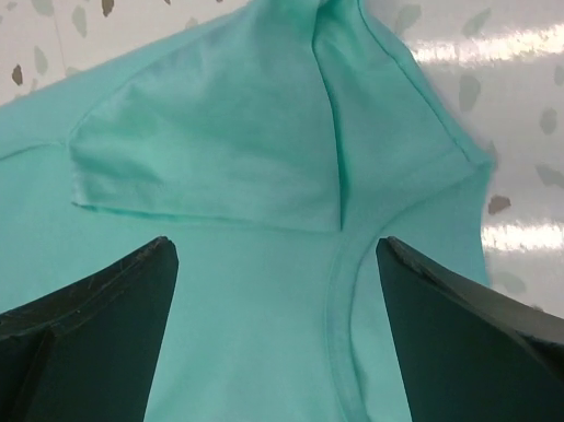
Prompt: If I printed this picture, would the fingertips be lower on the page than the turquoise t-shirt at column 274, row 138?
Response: yes

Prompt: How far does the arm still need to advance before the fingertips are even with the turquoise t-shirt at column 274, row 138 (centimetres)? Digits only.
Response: 8.4

